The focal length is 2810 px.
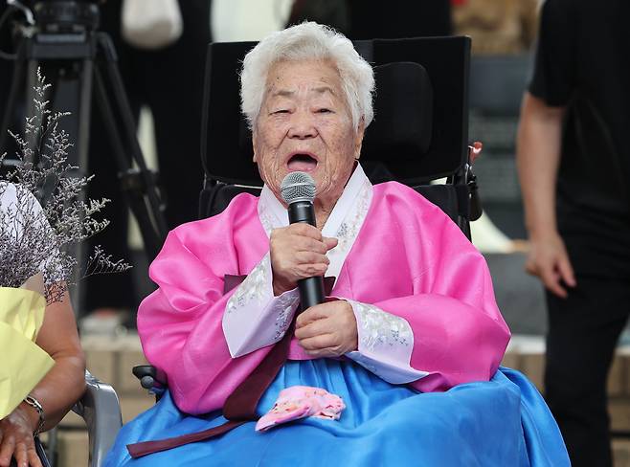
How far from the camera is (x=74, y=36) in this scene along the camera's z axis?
20.8 feet

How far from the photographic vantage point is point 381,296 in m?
4.98

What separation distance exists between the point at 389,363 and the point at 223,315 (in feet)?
1.00

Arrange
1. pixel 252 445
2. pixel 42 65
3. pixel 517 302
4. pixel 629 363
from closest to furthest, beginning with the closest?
pixel 252 445 < pixel 42 65 < pixel 629 363 < pixel 517 302

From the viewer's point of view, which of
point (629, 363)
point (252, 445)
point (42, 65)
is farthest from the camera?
point (629, 363)

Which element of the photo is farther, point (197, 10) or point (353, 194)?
point (197, 10)

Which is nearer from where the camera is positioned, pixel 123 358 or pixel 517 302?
pixel 123 358

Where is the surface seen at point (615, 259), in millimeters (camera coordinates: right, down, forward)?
(721, 63, 6738)

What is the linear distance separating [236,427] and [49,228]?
57cm

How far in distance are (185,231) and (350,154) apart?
1.15 feet

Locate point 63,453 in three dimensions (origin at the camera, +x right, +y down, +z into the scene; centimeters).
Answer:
(-69, 60, 766)

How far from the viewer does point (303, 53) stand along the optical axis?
503 centimetres

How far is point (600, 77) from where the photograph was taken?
6.72 meters

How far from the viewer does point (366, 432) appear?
431 cm

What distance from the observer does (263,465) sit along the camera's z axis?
4.24m

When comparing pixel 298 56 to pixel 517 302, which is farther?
pixel 517 302

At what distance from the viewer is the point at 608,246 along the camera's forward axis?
22.1 ft

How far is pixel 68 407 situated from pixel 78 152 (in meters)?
1.68

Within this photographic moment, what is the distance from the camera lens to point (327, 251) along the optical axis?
4816 mm

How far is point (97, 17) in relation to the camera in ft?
21.2

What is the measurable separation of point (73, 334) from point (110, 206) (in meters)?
3.81

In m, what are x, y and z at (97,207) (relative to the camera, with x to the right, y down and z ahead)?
(-0.32, -0.04, 4.09)

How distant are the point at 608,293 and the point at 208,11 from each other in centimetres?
200
